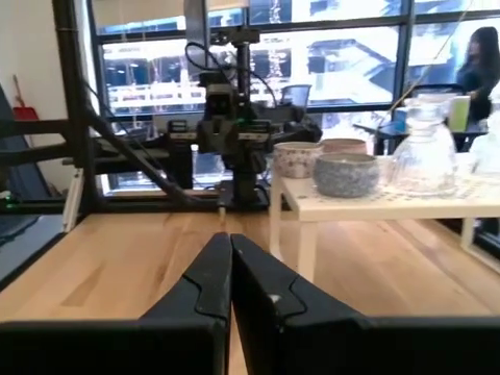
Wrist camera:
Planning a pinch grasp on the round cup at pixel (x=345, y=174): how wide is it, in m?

0.060 m

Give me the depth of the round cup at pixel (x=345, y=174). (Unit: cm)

31.9 cm

